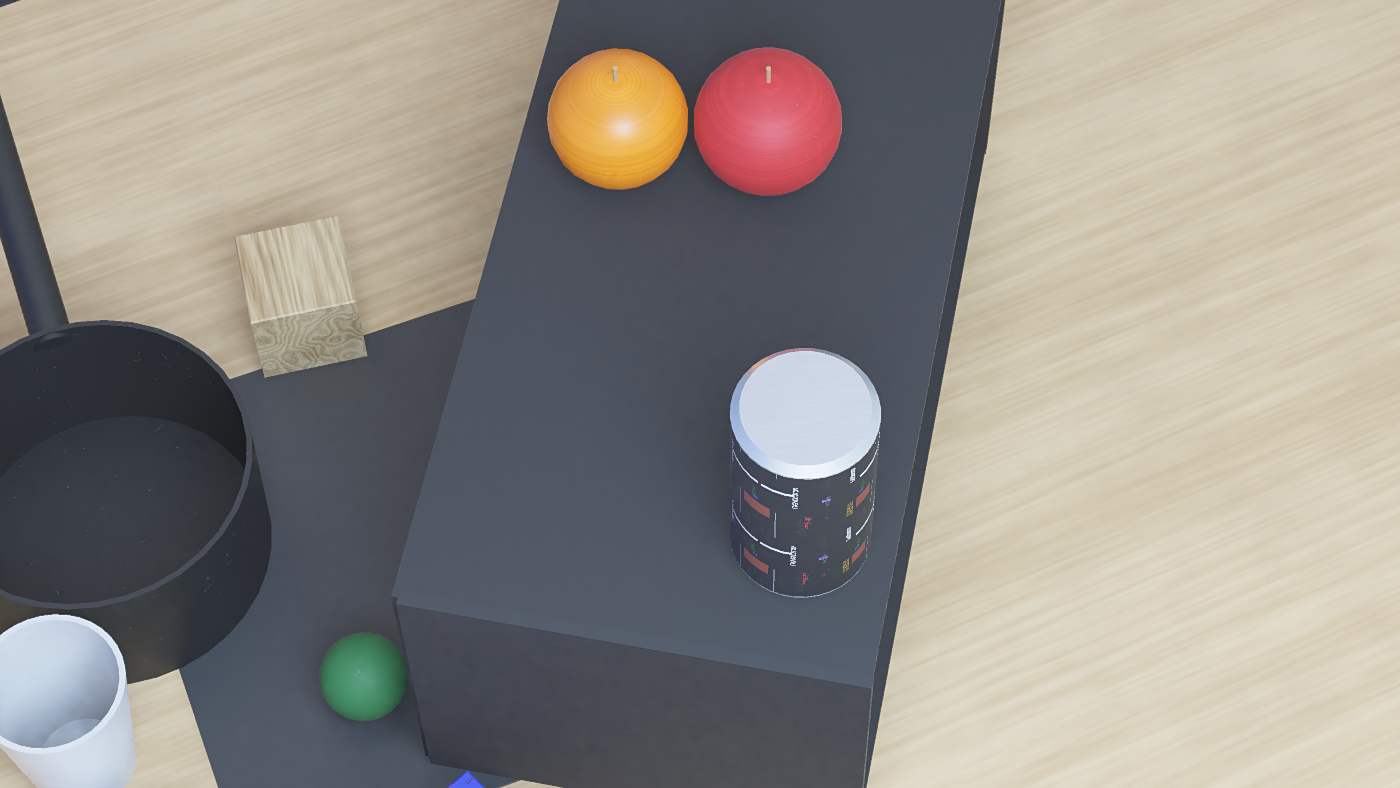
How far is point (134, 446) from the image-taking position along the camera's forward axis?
1.658 meters

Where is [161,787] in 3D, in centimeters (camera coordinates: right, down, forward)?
(-27.8, 20.3, 156.1)

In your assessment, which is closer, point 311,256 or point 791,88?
point 791,88

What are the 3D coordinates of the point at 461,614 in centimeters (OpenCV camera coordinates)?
(-11.1, 10.2, 140.3)

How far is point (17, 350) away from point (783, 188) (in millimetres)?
418

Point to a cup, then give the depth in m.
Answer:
(65,703), 1.562 m

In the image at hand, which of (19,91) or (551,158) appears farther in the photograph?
(19,91)

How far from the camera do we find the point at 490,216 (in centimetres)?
174.0

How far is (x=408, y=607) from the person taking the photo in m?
1.407

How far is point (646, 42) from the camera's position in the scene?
1.572m

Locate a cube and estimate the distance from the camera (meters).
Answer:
(300, 296), 1.642 meters

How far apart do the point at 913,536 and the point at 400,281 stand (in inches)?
13.01

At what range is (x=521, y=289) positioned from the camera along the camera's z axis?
1.495m

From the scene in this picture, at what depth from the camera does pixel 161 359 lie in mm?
1610

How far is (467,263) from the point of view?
172.4 cm

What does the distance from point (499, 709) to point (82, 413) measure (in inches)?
12.90

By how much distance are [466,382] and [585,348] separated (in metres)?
0.060

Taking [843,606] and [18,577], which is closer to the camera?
[843,606]

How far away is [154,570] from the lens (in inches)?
63.72
